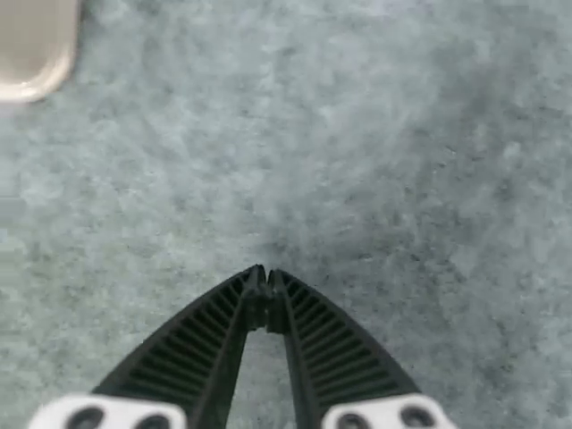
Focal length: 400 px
For the surface at (361, 341) and the surface at (532, 375), which is farther from the camera?
[a] the surface at (532, 375) [b] the surface at (361, 341)
Answer:
a
How far is the surface at (353, 45) located from the surface at (125, 253)?
[a] 2.7 inches [b] 4.2 inches
Answer:
b
How far back from the lens is the surface at (125, 253)?
[a] 3.0 inches [b] 5.5 inches [c] 10.2 inches
Answer:
b
